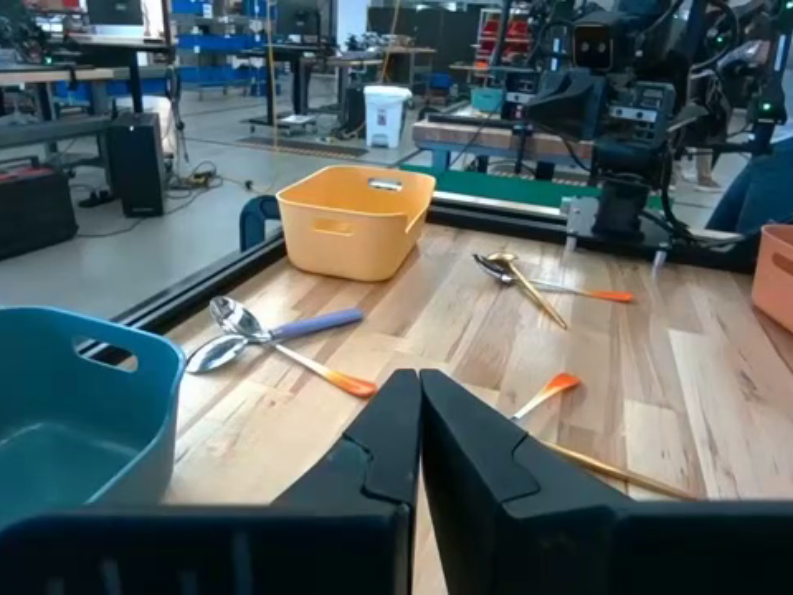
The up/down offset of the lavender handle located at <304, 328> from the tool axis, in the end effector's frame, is 0.123 m down.
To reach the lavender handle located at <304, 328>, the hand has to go left.
